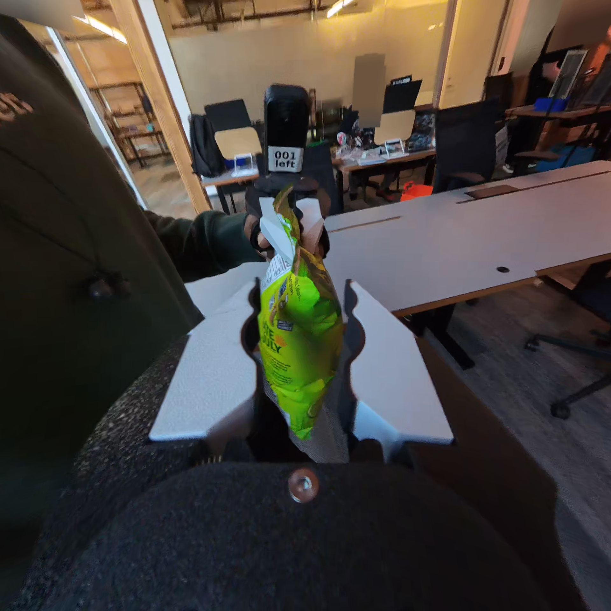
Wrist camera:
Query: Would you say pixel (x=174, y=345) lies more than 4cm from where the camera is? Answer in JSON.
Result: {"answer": true}
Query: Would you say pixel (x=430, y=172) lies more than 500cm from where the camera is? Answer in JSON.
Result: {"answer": false}
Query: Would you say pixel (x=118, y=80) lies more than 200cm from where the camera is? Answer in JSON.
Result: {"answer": true}
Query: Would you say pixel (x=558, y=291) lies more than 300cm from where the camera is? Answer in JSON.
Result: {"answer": false}
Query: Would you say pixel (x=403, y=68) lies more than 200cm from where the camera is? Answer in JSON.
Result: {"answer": true}
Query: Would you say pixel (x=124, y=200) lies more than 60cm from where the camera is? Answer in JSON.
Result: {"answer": false}
